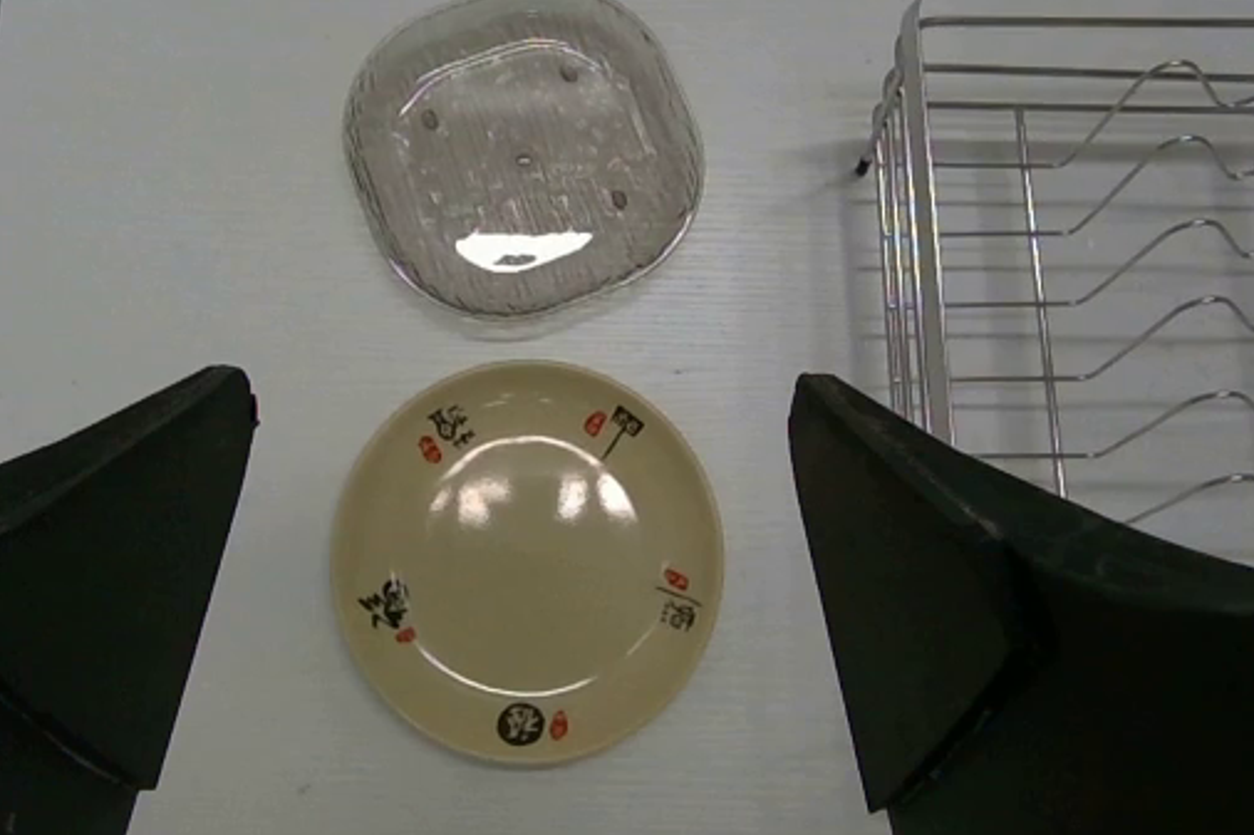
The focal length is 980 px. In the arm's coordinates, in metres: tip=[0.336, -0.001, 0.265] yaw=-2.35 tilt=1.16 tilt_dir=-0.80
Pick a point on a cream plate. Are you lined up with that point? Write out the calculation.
Cream plate: at (526, 546)
Spot straight below the gripper: (504, 492)
Gap right in the picture ≈ 0.010 m
Gap up in the picture ≈ -0.021 m
Picture right, in the arm's axes = (cos(yaw), sin(yaw)) = (cos(-2.35), sin(-2.35)) = (-0.703, -0.711)
Picture up, in the arm's axes = (-sin(yaw), cos(yaw)) = (0.711, -0.703)
Move = gap right × picture right + gap up × picture up = 0.010 × (-0.703, -0.711) + (-0.021) × (0.711, -0.703) = (-0.022, 0.008) m
New position = tip + move = (0.336, -0.001) + (-0.022, 0.008) = (0.314, 0.007) m
Distance to move = √((-0.022)² + 0.008²) = 0.023 m
Lined up (within 0.02 m)? 0.023 ≥ 0.02, so no
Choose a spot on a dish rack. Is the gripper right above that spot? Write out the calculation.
Dish rack: at (1109, 157)
Spot straight below the gripper: (504, 492)
Gap right in the picture ≈ 0.270 m
Gap up in the picture ≈ 0.150 m
Picture right, in the arm's axes = (cos(yaw), sin(yaw)) = (cos(-2.35), sin(-2.35)) = (-0.703, -0.711)
Picture up, in the arm's axes = (-sin(yaw), cos(yaw)) = (0.711, -0.703)
Move = gap right × picture right + gap up × picture up = 0.270 × (-0.703, -0.711) + 0.150 × (0.711, -0.703) = (-0.083, -0.297) m
New position = tip + move = (0.336, -0.001) + (-0.083, -0.297) = (0.253, -0.298) m
Distance to move = √((-0.083)² + (-0.297)²) = 0.308 m
Lined up (within 0.02 m)? 0.308 ≥ 0.02, so no
